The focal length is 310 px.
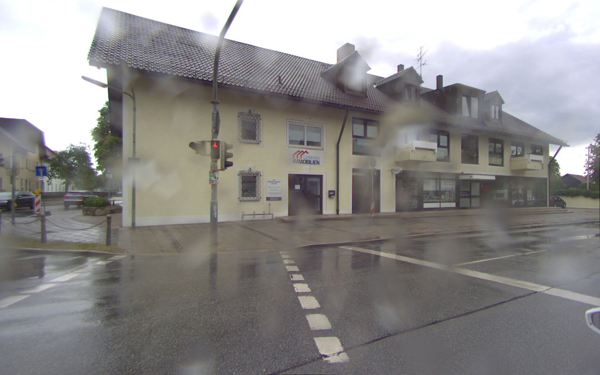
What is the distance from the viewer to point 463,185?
919 inches

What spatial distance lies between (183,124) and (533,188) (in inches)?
1210

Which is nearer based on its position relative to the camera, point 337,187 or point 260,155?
point 260,155

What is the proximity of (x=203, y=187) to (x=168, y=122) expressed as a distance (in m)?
3.06

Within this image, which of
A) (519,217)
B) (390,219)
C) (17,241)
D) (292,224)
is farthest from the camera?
(519,217)

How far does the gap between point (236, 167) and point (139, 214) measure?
4.60 m

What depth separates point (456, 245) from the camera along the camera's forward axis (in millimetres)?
9031

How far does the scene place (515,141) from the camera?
27625mm

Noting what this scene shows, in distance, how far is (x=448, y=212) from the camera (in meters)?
20.2

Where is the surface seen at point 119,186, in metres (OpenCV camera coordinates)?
(-7.31, -0.13, 12.33)

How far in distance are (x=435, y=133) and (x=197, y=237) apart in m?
17.4

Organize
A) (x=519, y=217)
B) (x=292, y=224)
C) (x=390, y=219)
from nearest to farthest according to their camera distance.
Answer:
1. (x=292, y=224)
2. (x=390, y=219)
3. (x=519, y=217)

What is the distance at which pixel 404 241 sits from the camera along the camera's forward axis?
10107 mm

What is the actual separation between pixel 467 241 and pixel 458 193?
1488 cm

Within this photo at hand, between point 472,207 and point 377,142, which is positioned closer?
point 377,142

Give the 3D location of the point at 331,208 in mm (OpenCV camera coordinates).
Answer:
(1627, 1043, 17440)

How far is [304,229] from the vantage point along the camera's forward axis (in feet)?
38.8

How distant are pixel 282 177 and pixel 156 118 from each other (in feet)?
20.8

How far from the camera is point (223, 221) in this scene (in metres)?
14.3

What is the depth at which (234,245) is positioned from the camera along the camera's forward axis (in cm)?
1468

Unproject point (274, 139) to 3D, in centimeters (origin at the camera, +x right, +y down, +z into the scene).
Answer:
(-141, -247, 1574)

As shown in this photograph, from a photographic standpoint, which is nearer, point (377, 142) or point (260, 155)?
point (260, 155)

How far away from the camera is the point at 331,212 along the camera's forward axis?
17.3 m
